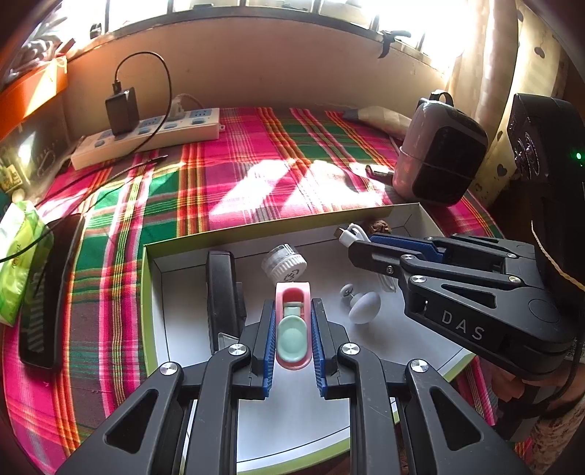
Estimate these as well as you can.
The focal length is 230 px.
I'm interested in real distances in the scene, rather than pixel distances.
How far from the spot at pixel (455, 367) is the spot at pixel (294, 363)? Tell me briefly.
It comes to 14 centimetres.
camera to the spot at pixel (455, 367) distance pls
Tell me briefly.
Depth: 13 centimetres.
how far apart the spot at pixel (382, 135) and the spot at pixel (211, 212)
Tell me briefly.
They're about 37 centimetres apart.
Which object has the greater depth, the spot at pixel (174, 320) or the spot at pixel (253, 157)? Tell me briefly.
That would be the spot at pixel (253, 157).
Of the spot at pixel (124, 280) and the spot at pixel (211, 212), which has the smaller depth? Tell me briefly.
The spot at pixel (124, 280), I think.
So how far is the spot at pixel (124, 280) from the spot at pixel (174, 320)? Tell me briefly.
Around 6 centimetres.
